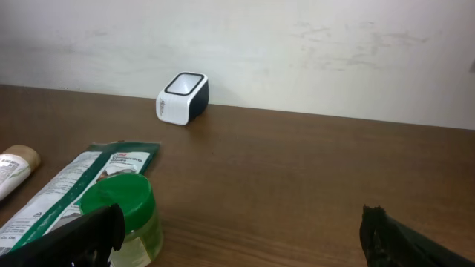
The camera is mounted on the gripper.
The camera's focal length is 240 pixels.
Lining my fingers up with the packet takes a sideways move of 21.1 centimeters to the left.
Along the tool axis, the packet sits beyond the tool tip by 26.9 centimeters.
